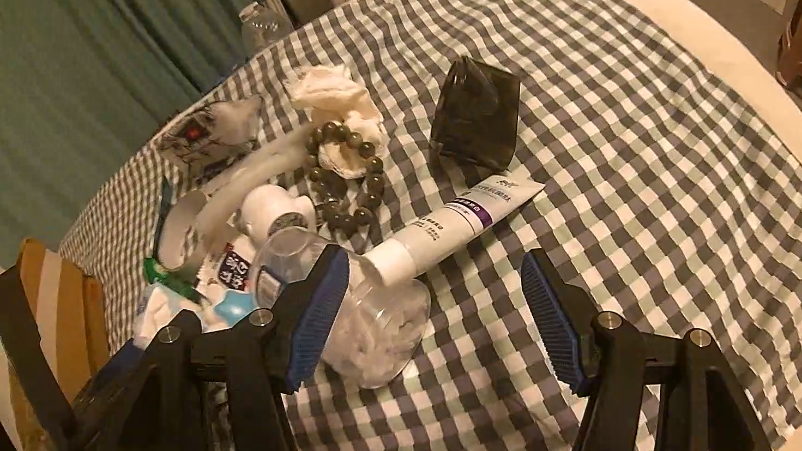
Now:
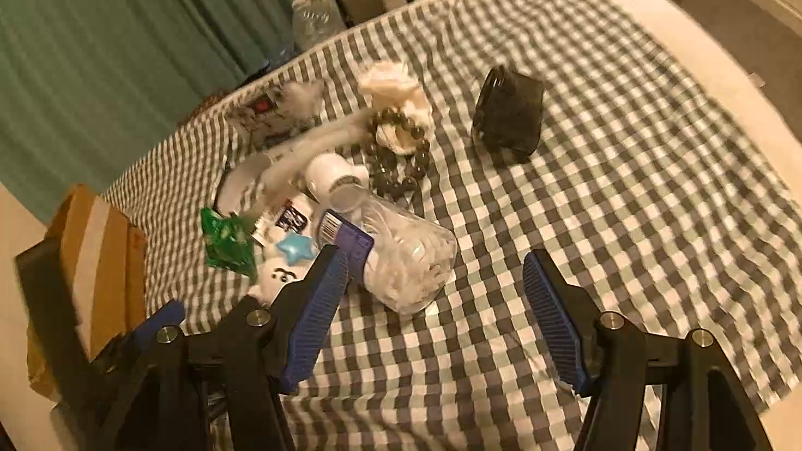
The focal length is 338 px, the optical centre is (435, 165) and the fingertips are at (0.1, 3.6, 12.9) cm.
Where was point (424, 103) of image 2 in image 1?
[373, 111]
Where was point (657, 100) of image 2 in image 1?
[653, 82]
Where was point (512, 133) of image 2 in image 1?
[484, 139]
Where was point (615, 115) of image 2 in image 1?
[607, 104]
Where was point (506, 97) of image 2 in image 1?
[471, 97]
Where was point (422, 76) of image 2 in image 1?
[369, 79]
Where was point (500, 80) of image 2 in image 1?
[463, 75]
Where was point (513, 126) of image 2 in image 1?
[483, 130]
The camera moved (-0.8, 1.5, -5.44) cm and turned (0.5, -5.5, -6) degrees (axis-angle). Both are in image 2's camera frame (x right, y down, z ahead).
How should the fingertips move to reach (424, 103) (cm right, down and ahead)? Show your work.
Match in image 1: (373, 111)
Lens distortion: too large to triangulate
Depth ~ 29.7 cm
Right of the camera = (x - centre x) * depth / focal length = (424 - 435) * 29.7 / 338 = -1.0 cm
Down from the camera = (y - centre y) * depth / focal length = (103 - 165) * 29.7 / 338 = -5.4 cm
From the fingertips = (right, down, depth) - fingertips = (-1.0, -5.4, 29.7) - (0.1, 3.6, 12.9) = (-1.1, -9.0, 16.8) cm
Between the fingers? no
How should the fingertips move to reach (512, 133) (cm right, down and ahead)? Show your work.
Match in image 1: (484, 139)
Lens distortion: small
With the camera's turn undone = (484, 139) rotated by (-0.5, 5.5, 6) degrees = (520, 149)
Parallax in y = 149 - 133 = 16 px
Pixels from centre = 149 - 165 = -16 px
Depth = (focal length * move down - pixels from centre * move ahead) / parallax = (338 * 1.5 - (-16) * (-5.44)) / 16 = (507 - 87.04) / 16 = 419.96 / 16 = 26.2 cm
Right of the camera = (x - centre x) * depth / focal length = (512 - 435) * 26.2 / 338 = 6.0 cm
Down from the camera = (y - centre y) * depth / focal length = (133 - 165) * 26.2 / 338 = -2.5 cm
From the fingertips = (right, down, depth) - fingertips = (6.0, -2.5, 26.2) - (0.1, 3.6, 12.9) = (5.9, -6.1, 13.3) cm
Between the fingers? no
